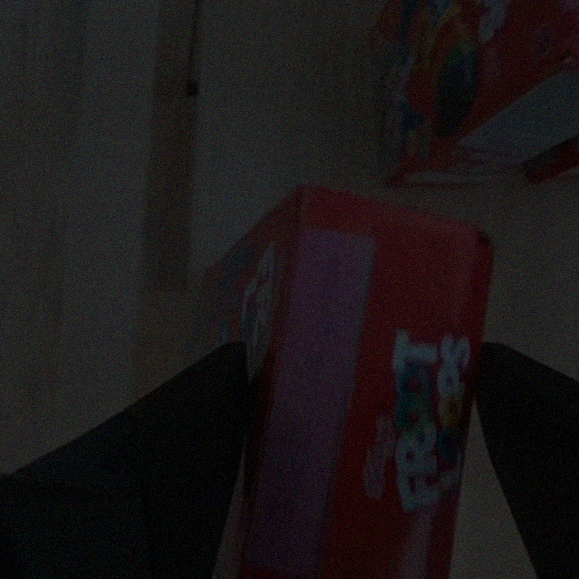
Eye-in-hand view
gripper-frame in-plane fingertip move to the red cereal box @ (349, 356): 0.2 inches left, 0.4 inches up
